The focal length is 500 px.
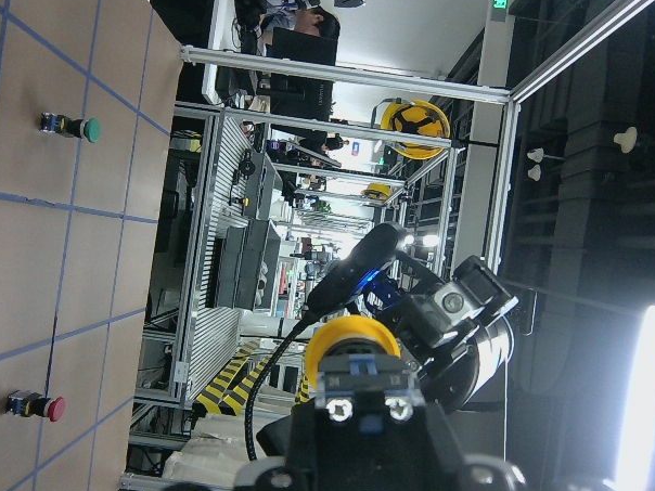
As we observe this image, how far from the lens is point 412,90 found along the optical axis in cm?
142.1

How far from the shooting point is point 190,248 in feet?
6.438

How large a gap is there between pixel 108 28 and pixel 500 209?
110.7 cm

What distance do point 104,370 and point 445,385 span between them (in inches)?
40.00

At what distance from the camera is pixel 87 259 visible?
0.992 m

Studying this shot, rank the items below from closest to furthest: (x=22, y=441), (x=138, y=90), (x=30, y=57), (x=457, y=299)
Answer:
(x=457, y=299) → (x=30, y=57) → (x=22, y=441) → (x=138, y=90)

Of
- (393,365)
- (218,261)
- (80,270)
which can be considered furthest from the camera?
(218,261)

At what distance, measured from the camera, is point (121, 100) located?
3.451 feet

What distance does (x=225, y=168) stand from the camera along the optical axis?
85.56 inches

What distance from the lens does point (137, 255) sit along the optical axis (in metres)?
1.248

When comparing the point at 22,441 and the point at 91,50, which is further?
the point at 91,50

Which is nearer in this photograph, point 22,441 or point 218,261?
point 22,441

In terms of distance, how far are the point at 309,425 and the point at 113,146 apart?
1032 millimetres

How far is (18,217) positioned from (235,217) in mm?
1739

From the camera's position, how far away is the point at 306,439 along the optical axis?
0.132 meters

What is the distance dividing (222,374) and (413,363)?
2.398 meters

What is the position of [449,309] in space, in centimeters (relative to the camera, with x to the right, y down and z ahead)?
(8.6, 4.5, 35.4)

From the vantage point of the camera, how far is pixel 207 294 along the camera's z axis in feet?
7.034

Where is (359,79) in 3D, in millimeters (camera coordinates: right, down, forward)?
(88, -455, 1385)

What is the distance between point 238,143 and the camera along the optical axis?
2.354 metres

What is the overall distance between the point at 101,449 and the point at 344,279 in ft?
3.591

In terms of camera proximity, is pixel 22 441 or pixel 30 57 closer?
pixel 30 57

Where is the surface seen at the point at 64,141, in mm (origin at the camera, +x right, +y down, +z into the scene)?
(-446, -176, 853)
